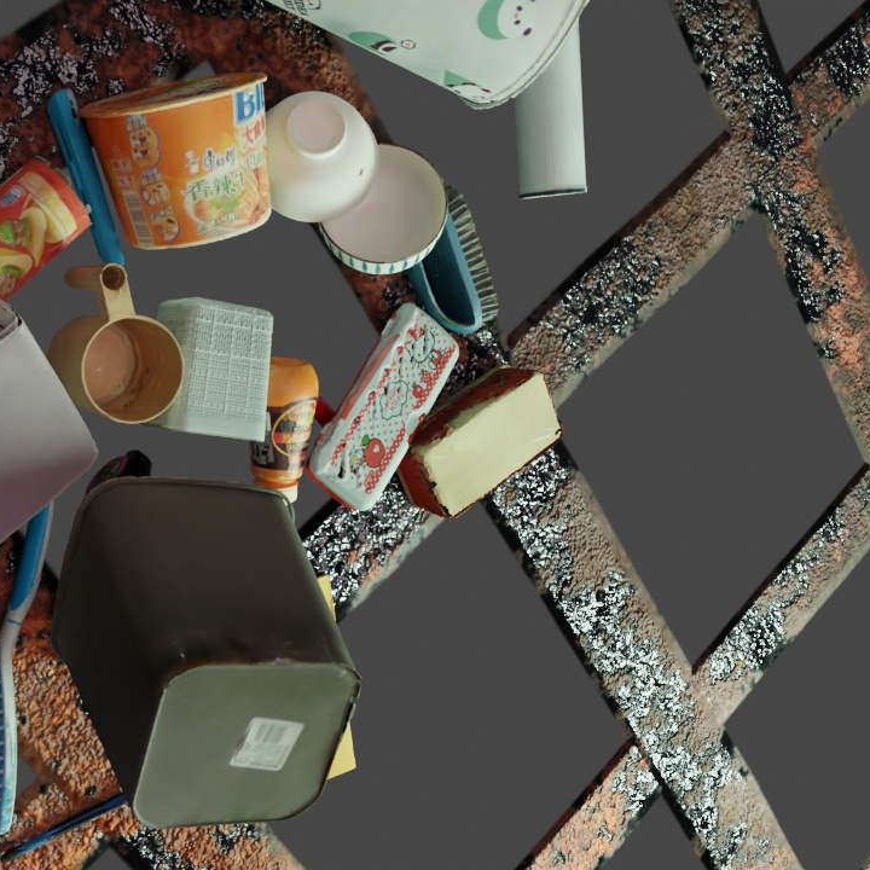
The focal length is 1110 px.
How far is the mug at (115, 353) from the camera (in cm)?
88.8
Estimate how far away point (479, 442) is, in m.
1.058
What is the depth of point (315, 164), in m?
0.914
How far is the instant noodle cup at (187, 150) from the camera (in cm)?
88.5
